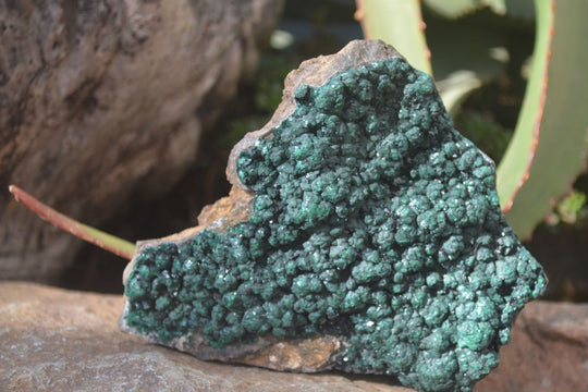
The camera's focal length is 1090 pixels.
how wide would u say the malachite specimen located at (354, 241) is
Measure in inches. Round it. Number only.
5
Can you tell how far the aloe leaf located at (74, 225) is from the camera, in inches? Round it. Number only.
15
